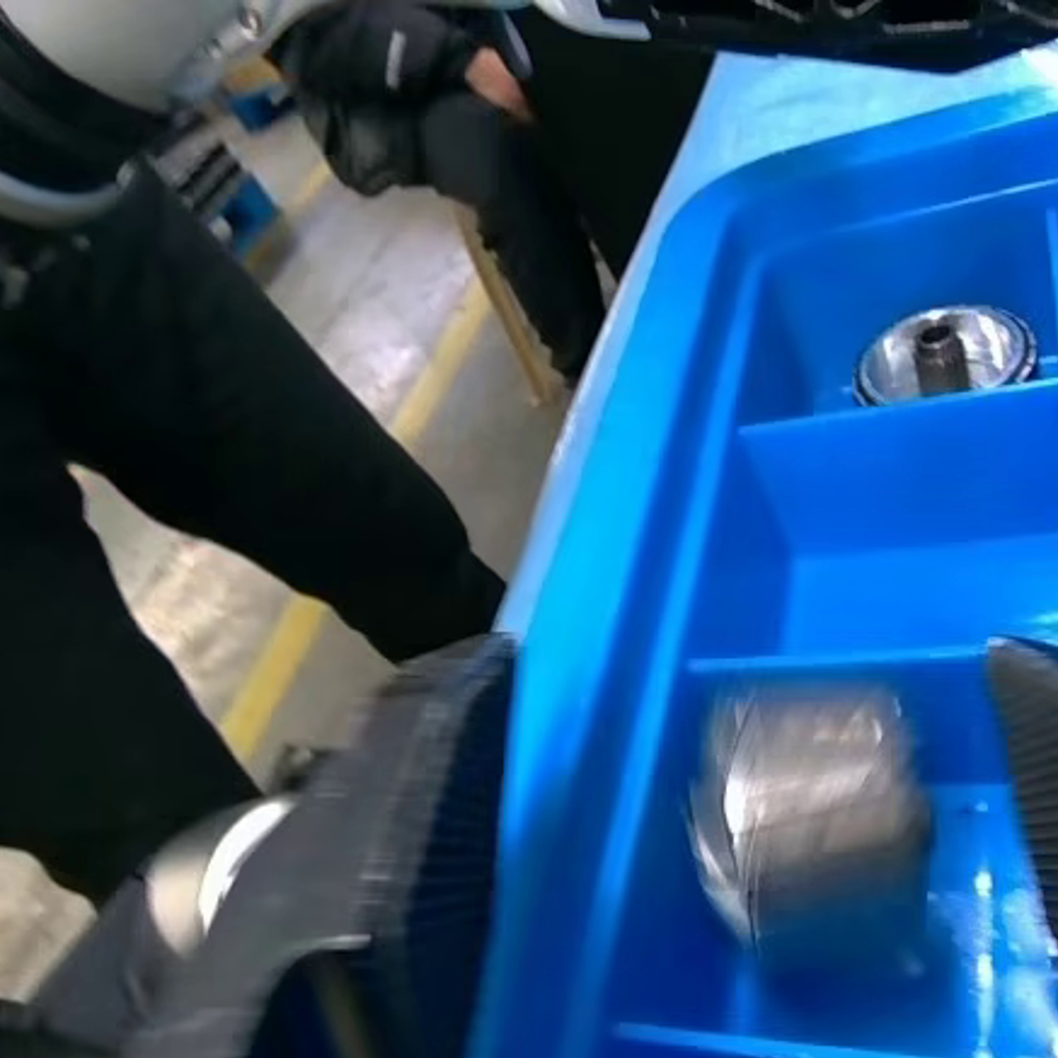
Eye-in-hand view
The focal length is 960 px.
**What would you say the width of the blurred roller seen at (817, 824) is? Use a full sentence.**
For the blurred roller seen at (817, 824), the width is 28 millimetres.

